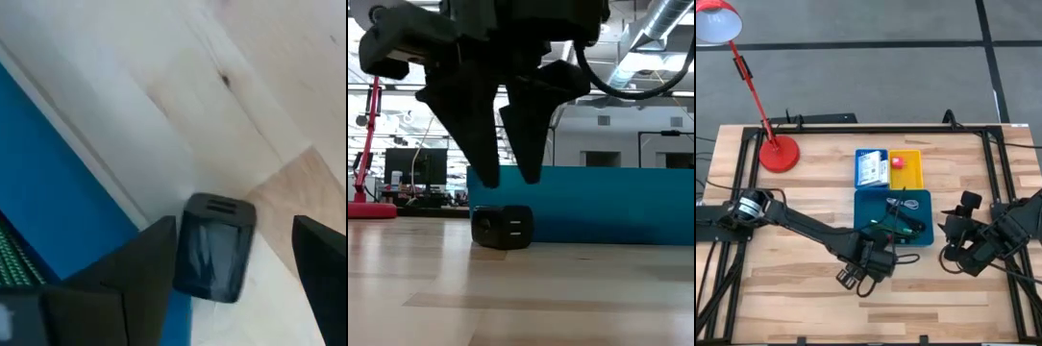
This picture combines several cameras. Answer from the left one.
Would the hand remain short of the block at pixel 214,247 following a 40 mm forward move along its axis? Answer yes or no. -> no
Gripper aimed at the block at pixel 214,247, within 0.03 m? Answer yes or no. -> yes
